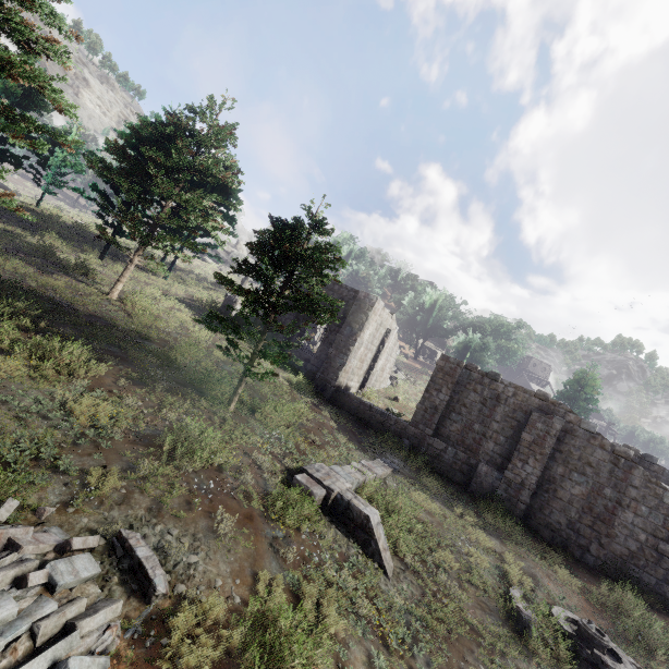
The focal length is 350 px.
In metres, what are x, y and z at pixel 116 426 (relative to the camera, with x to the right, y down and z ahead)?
(-5.36, 2.27, 8.66)

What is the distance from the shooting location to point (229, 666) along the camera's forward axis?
196 inches

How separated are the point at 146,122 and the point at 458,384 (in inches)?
781

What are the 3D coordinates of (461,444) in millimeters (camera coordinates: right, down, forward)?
(6574, 5661, 17983)

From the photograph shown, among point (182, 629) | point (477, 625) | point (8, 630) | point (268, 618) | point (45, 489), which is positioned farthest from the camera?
point (477, 625)

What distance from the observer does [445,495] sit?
51.4ft

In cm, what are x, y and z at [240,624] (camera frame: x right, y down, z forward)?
(-140, 434, 526)

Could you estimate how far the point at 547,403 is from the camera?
1667cm

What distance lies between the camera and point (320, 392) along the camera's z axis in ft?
68.9

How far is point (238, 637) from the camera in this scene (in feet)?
17.6

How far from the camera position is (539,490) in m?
16.0

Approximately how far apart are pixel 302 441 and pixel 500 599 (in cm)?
752

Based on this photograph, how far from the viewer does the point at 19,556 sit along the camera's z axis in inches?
185

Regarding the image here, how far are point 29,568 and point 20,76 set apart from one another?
9622 millimetres

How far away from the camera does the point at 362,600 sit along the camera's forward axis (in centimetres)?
748

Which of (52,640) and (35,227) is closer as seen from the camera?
(52,640)

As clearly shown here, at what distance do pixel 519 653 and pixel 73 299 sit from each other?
1889 cm

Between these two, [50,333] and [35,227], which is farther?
[35,227]

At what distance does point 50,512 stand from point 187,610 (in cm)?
286

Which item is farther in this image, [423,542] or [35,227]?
[35,227]

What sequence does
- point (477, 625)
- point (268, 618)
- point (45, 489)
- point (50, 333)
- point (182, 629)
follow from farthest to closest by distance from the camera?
point (50, 333) > point (477, 625) > point (45, 489) > point (268, 618) > point (182, 629)

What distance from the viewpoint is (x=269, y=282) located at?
1166 cm

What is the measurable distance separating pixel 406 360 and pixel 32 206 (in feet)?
152
